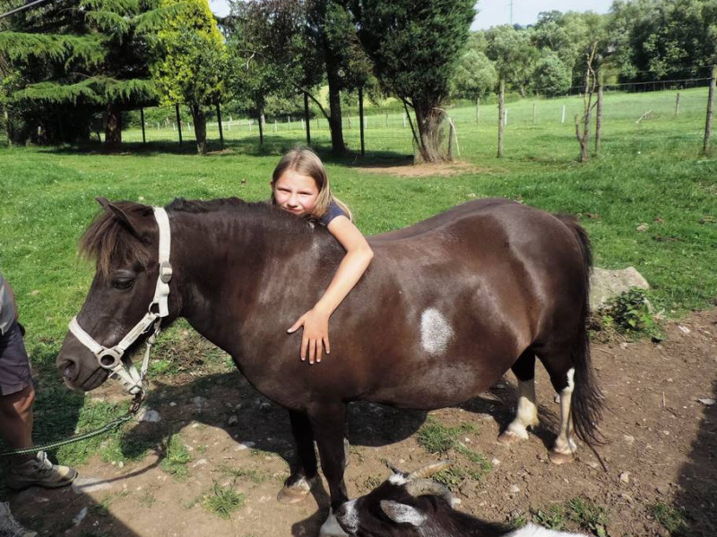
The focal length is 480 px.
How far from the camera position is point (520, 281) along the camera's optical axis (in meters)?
3.06

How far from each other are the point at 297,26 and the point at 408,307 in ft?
68.8

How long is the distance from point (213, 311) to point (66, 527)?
184cm

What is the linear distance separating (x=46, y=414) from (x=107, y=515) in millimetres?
1402

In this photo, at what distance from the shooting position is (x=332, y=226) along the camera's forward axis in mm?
2568

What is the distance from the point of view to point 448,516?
2.06m

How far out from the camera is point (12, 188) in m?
11.7

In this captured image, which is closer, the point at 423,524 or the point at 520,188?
the point at 423,524

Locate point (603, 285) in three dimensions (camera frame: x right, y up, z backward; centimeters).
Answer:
(294, -20, -577)

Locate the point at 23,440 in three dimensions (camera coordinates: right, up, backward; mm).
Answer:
(-2212, -1140, -3172)

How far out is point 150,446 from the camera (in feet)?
12.1

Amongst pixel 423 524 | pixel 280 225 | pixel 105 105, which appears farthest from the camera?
pixel 105 105

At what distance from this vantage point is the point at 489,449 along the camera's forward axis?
369 cm

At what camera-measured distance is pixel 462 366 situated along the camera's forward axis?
2812mm

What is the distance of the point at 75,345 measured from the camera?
2.15 metres

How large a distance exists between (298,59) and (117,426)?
1952 cm

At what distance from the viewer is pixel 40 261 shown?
732 cm

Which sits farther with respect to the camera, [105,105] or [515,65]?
[515,65]

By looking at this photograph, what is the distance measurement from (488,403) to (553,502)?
124 cm

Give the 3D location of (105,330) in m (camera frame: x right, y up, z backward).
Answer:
(-1.13, -0.28, -2.15)

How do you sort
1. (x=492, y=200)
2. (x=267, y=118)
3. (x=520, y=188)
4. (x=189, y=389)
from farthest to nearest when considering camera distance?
(x=267, y=118), (x=520, y=188), (x=189, y=389), (x=492, y=200)

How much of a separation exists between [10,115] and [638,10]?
67.3 m

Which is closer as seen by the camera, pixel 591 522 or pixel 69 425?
pixel 591 522
